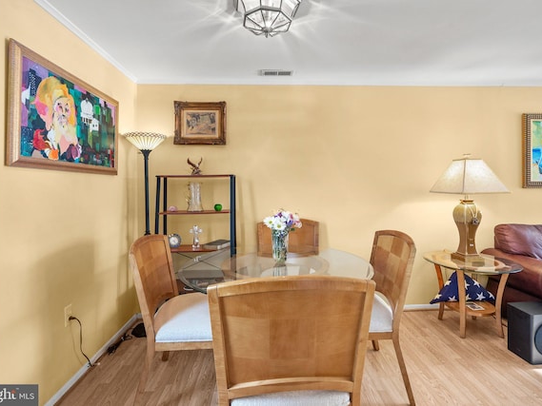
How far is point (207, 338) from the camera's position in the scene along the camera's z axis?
1576 millimetres

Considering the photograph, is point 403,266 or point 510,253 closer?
point 403,266

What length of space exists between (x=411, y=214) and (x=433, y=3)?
6.25 feet

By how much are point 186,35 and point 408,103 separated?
221cm

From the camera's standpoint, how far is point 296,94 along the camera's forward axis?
116 inches

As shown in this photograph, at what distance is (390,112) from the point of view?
2.96 m

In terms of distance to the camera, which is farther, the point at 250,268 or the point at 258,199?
the point at 258,199

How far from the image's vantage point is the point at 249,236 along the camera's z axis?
2.97 m

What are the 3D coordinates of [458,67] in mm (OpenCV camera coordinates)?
(1721, -1248, 2617)

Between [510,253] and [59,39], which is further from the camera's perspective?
[510,253]

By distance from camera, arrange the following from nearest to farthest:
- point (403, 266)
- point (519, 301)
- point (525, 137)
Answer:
point (403, 266)
point (519, 301)
point (525, 137)

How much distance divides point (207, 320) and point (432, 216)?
2.53m

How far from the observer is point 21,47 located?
4.97ft

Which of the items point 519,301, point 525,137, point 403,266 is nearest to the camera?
point 403,266

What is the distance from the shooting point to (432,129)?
2.97 metres

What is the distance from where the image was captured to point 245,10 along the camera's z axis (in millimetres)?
1661

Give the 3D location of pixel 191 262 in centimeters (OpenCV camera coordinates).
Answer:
(-57, 43, 210)

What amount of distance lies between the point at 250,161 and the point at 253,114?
0.47m

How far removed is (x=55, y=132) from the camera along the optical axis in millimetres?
1779

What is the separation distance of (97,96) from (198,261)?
147cm

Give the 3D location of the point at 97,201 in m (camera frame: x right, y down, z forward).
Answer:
(-1.34, -0.01, 2.26)

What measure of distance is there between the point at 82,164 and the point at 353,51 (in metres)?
2.23

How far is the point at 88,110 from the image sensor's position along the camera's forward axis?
6.92 ft
